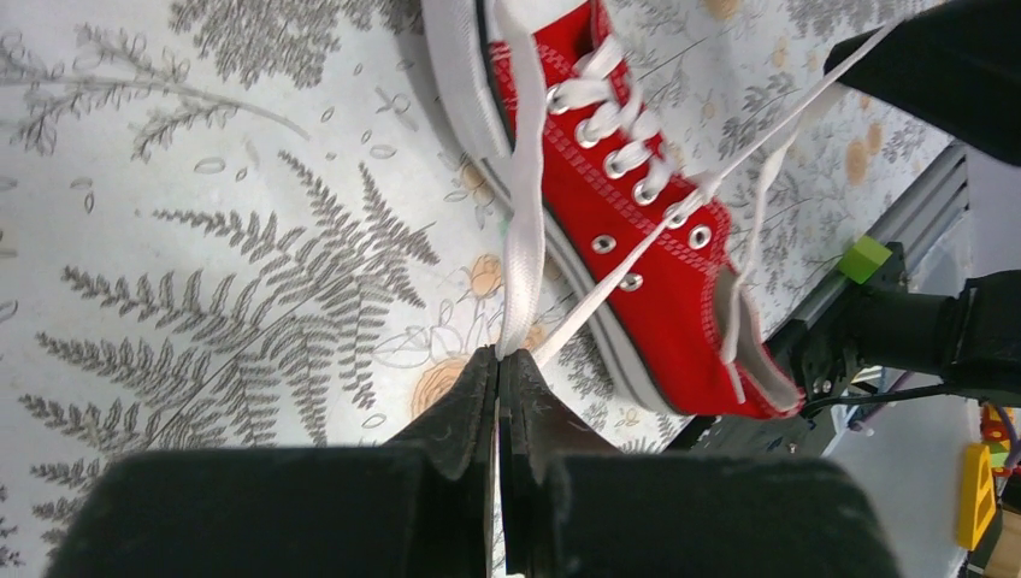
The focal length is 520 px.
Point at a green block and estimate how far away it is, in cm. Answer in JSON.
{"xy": [866, 255], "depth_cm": 41.9}
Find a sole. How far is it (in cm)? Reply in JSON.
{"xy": [459, 39], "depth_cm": 17.9}
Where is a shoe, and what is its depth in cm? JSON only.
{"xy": [700, 340], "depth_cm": 22.7}
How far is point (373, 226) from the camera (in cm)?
20.0
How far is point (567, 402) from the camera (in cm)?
26.6
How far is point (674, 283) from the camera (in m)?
0.215
